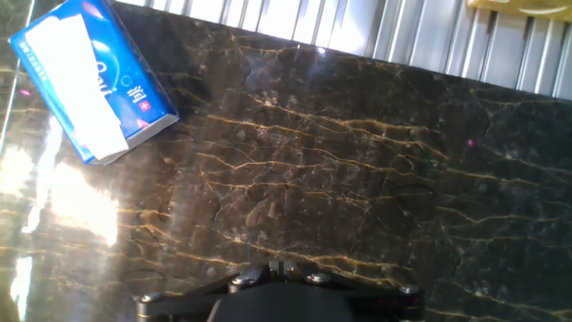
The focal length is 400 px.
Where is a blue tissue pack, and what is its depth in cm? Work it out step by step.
Location: (89, 80)
Edges: (48, 106), (138, 50)
Size in pixels = sqrt((138 - 48)^2 + (106 - 50)^2) = 106 px
Real size: about 9.7 cm
Depth = focal length * real size / size in pixels = 400 * 9.7 / 106 = 36.6 cm
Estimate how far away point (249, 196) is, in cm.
42.1
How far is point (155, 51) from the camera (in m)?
0.424
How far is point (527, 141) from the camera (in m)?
0.425
